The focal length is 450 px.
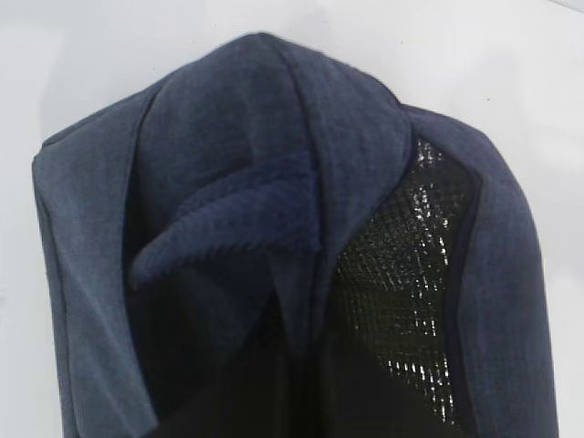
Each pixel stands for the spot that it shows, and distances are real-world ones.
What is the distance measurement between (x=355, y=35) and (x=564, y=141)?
238 mm

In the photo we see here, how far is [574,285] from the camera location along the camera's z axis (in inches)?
16.77

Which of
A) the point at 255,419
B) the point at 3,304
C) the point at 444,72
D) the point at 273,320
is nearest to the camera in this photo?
the point at 255,419

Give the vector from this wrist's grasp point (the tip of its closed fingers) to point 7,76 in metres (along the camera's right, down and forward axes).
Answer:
(-0.171, -0.108, 0.148)

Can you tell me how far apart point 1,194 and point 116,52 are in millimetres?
111

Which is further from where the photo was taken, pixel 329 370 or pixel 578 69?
pixel 578 69

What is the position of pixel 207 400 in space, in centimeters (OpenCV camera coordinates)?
(-1.3, 3.0, 7.0)

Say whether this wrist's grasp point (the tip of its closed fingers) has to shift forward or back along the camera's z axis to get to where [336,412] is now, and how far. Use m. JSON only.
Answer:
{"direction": "back", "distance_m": 0.053}

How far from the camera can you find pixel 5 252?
0.262 meters

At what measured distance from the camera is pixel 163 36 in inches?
11.91

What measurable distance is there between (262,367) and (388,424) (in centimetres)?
2.5

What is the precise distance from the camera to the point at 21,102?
10.59 inches

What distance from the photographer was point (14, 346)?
0.262 m

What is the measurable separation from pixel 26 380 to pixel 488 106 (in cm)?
40.5

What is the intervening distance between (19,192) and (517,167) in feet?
1.292

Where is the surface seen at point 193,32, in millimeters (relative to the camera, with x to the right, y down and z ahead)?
(-67, -118, 310)

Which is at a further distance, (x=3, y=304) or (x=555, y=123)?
(x=555, y=123)

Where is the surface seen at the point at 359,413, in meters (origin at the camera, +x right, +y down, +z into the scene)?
(0.010, 0.031, 0.067)

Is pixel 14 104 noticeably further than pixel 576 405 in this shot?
No

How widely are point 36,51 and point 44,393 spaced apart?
0.203 m

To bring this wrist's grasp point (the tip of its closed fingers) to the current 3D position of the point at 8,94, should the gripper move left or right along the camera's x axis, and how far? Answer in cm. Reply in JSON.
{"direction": "left", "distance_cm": 16.9}

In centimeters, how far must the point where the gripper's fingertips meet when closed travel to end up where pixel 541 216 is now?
37.5

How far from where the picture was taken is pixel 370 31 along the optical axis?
363 millimetres

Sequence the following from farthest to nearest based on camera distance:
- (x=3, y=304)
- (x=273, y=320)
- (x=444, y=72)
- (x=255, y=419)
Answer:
1. (x=444, y=72)
2. (x=3, y=304)
3. (x=273, y=320)
4. (x=255, y=419)

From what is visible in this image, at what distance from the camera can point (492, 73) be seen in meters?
0.408

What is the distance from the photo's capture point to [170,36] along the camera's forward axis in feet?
0.998

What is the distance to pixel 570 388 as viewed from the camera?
0.412 meters
